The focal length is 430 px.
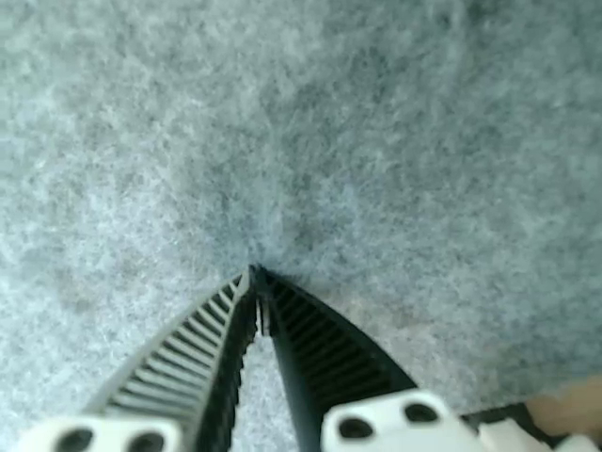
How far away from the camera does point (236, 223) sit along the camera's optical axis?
13.0cm

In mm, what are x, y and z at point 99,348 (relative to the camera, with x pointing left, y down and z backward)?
(67, 43, -149)

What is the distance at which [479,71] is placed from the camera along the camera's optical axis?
0.366 feet

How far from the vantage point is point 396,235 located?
130mm

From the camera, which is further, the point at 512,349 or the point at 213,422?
the point at 512,349

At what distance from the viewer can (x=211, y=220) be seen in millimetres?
131

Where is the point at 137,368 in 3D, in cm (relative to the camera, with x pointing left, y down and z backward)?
(3.6, 3.3, -9.9)

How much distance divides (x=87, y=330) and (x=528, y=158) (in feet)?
0.489

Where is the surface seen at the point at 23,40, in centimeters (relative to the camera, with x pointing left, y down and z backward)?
(7.5, -5.1, -11.8)

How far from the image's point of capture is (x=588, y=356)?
130 mm

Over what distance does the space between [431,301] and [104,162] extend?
0.115 m

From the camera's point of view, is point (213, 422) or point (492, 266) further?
point (492, 266)

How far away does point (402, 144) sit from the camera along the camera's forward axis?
12.1 centimetres

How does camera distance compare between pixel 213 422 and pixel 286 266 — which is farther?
pixel 286 266

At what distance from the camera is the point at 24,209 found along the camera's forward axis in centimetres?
13.3

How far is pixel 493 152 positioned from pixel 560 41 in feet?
0.100

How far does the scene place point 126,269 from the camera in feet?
0.456

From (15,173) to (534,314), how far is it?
0.163m

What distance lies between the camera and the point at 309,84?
116mm

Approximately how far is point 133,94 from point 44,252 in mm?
58

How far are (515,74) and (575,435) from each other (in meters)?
0.115
